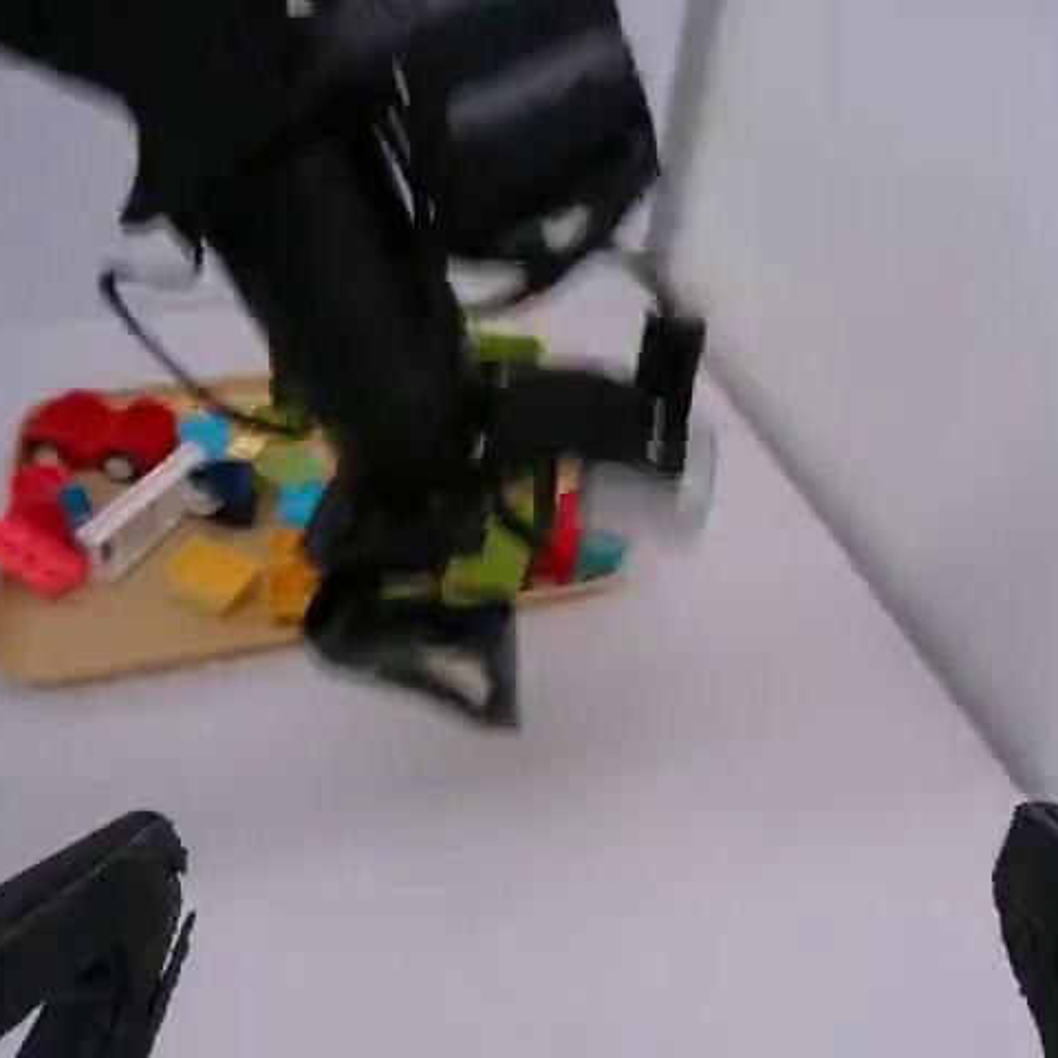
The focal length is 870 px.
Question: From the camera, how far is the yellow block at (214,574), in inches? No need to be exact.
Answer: I'd say 20 inches.

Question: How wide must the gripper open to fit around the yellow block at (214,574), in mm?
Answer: The yellow block at (214,574): about 54 millimeters.

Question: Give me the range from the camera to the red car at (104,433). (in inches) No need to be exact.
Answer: The red car at (104,433) sits about 23 inches away.

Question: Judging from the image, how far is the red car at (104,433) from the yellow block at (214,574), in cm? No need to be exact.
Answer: They're about 15 centimeters apart.

